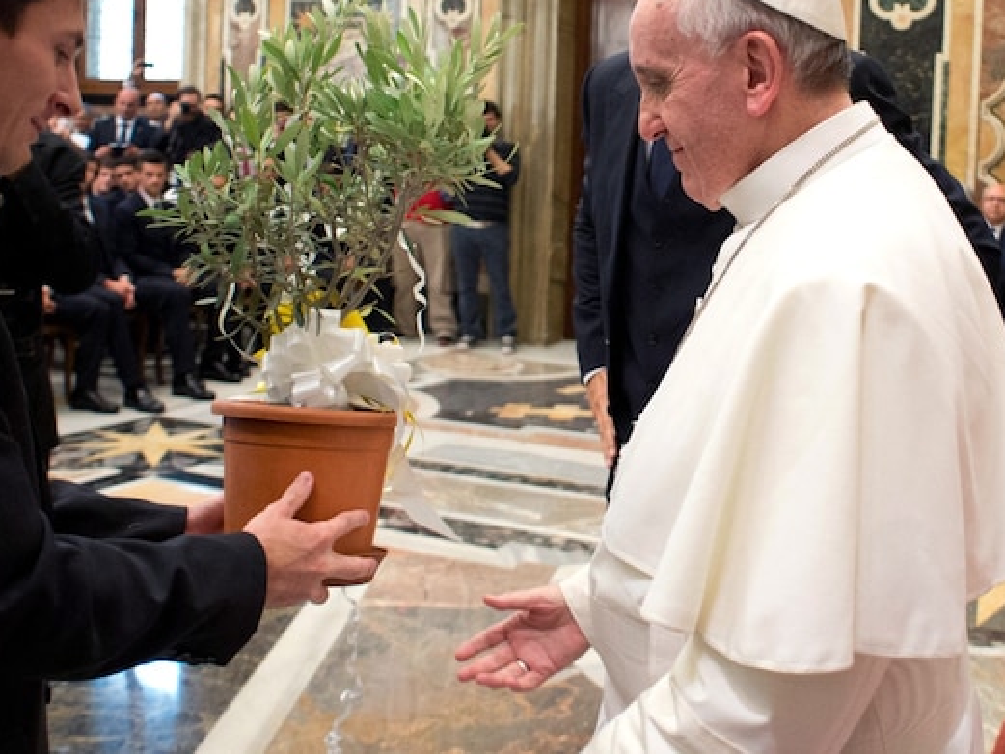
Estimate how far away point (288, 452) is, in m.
1.618
